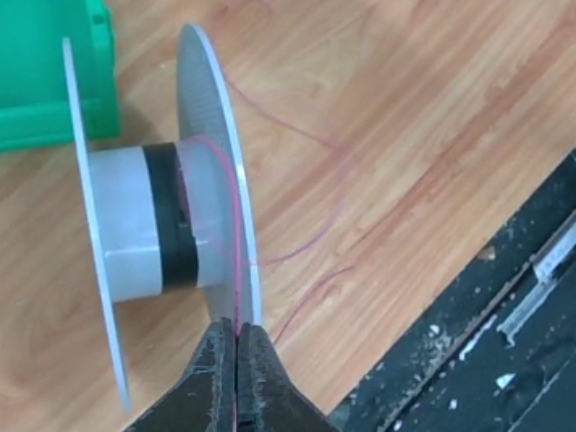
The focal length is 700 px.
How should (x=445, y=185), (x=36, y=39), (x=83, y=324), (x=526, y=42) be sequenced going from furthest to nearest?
(x=526, y=42) → (x=445, y=185) → (x=36, y=39) → (x=83, y=324)

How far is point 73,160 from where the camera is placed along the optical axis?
47.6cm

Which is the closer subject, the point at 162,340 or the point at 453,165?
the point at 162,340

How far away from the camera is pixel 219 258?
0.346 metres

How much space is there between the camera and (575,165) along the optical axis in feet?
1.900

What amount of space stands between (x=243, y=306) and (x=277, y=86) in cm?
25.0

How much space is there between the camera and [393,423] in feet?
1.597

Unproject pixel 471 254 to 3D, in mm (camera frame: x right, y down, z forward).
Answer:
(135, 29, 526)

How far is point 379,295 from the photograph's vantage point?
0.504 meters

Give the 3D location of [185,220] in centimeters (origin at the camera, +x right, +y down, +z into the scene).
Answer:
(-5.1, 0.3, 34.3)

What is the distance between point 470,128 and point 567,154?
0.267 feet

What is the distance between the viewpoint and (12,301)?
0.446 meters

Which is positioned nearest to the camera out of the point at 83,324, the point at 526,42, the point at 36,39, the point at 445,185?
the point at 83,324

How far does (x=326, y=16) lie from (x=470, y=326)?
10.05 inches

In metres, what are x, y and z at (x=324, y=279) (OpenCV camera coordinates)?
(0.025, 0.045, 0.497)

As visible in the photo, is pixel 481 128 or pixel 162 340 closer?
pixel 162 340

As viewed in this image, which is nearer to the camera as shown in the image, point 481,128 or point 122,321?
point 122,321

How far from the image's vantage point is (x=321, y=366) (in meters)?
0.483

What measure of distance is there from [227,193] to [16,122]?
191 millimetres

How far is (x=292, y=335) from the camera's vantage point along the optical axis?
19.02 inches

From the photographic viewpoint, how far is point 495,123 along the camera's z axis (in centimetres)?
55.4

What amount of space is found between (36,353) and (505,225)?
35.9 centimetres

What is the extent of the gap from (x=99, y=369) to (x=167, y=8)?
263 mm
